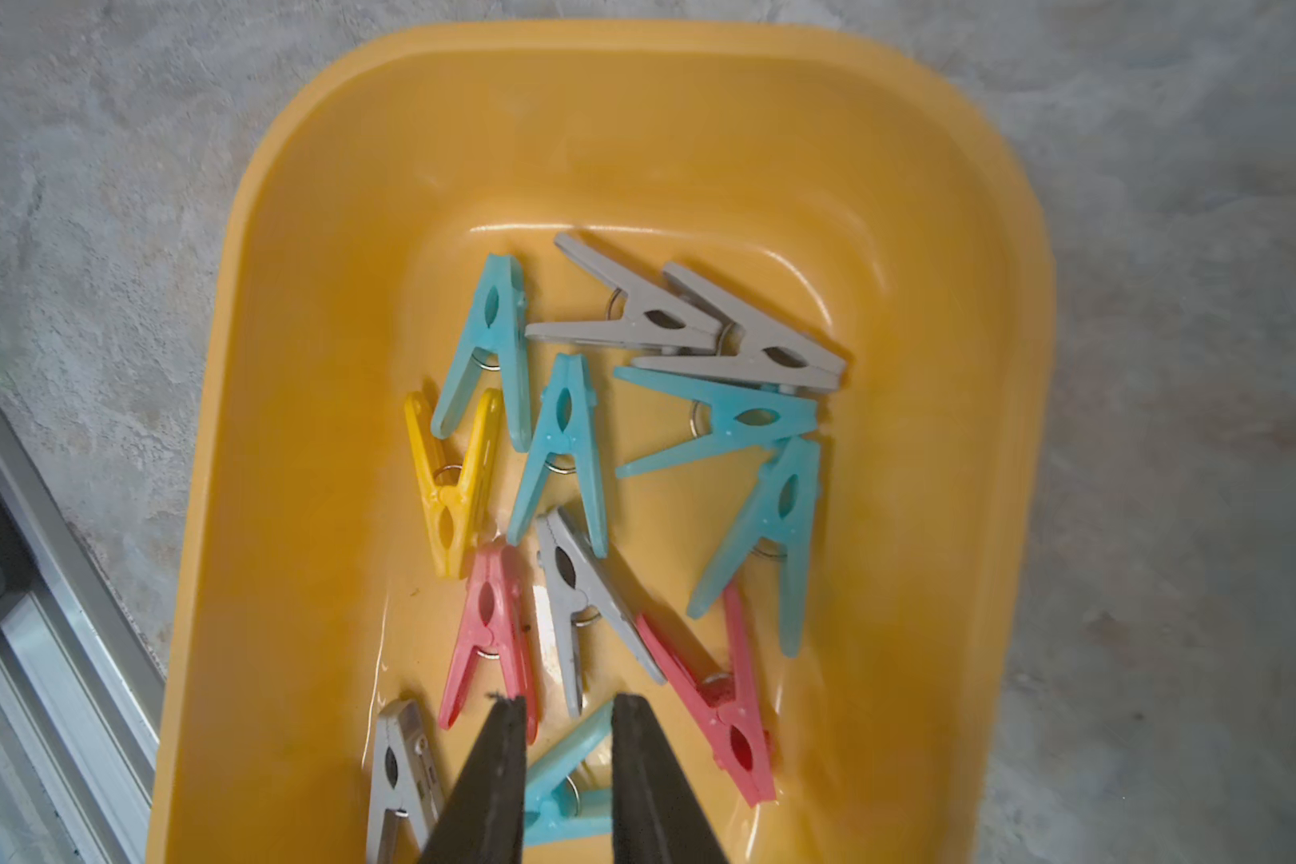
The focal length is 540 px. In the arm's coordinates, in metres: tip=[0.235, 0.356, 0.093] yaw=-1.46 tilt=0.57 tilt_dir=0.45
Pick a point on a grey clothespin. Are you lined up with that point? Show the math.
Grey clothespin: at (578, 586)
Spot straight below the gripper: (615, 616)
Gap right in the image ≈ -0.011 m
Gap up in the image ≈ 0.008 m
Image right, in the arm's axes = (cos(yaw), sin(yaw)) = (cos(-1.46), sin(-1.46)) = (0.111, -0.994)
Image up, in the arm's axes = (-sin(yaw), cos(yaw)) = (0.994, 0.111)
Move = gap right × image right + gap up × image up = -0.011 × (0.111, -0.994) + 0.008 × (0.994, 0.111) = (0.007, 0.012) m
Target = tip + move = (0.235, 0.356) + (0.007, 0.012) = (0.242, 0.368) m
Length of the move = √(0.007² + 0.012²) = 0.014 m
Lined up (within 0.02 m)? 0.014 < 0.02, so yes
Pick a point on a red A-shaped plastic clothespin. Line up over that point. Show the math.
Red A-shaped plastic clothespin: at (721, 698)
Spot straight below the gripper: (615, 616)
Gap right in the image ≈ 0.029 m
Gap up in the image ≈ -0.020 m
Image right, in the arm's axes = (cos(yaw), sin(yaw)) = (cos(-1.46), sin(-1.46)) = (0.111, -0.994)
Image up, in the arm's axes = (-sin(yaw), cos(yaw)) = (0.994, 0.111)
Move = gap right × image right + gap up × image up = 0.029 × (0.111, -0.994) + (-0.020) × (0.994, 0.111) = (-0.017, -0.031) m
Target = tip + move = (0.235, 0.356) + (-0.017, -0.031) = (0.218, 0.325) m
Length of the move = √((-0.017)² + (-0.031)²) = 0.035 m
Lined up before the move (within 0.02 m)? 0.035 ≥ 0.02, so no
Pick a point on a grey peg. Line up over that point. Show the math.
Grey peg: at (407, 789)
Spot straight below the gripper: (615, 616)
Gap right in the image ≈ -0.065 m
Gap up in the image ≈ -0.053 m
Image right, in the arm's axes = (cos(yaw), sin(yaw)) = (cos(-1.46), sin(-1.46)) = (0.111, -0.994)
Image up, in the arm's axes = (-sin(yaw), cos(yaw)) = (0.994, 0.111)
Move = gap right × image right + gap up × image up = -0.065 × (0.111, -0.994) + (-0.053) × (0.994, 0.111) = (-0.060, 0.059) m
Target = tip + move = (0.235, 0.356) + (-0.060, 0.059) = (0.175, 0.415) m
Length of the move = √((-0.060)² + 0.059²) = 0.084 m
Lined up before the move (within 0.02 m)? 0.084 ≥ 0.02, so no
